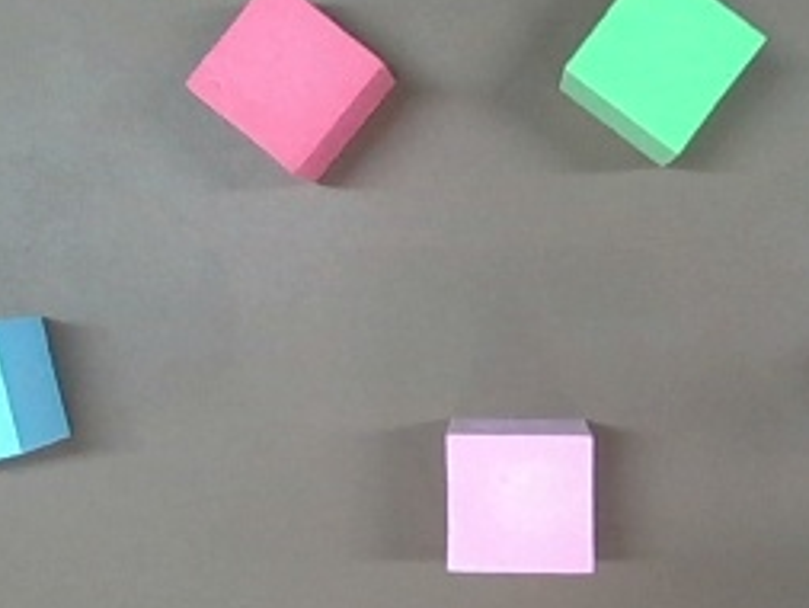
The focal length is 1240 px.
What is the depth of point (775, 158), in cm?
57.4
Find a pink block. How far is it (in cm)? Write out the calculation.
Pixel: (286, 75)
Edge pixels: (229, 29), (353, 130)
Size in pixels = √((353 − 229)² + (130 − 29)²) = 160 px
Physical size ≈ 6.5 cm
Distance from the camera = focal length × physical size ÷ size in pixels = 1240 × 6.5 ÷ 160 = 50.4 cm
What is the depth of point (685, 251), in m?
0.58
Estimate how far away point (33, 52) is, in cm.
56.9
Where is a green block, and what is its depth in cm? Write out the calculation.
Pixel: (663, 59)
Edge pixels: (601, 16), (719, 104)
Size in pixels = √((719 − 601)² + (104 − 16)²) = 147 px
Physical size ≈ 6.0 cm
Distance from the camera = focal length × physical size ÷ size in pixels = 1240 × 6.0 ÷ 147 = 50.6 cm
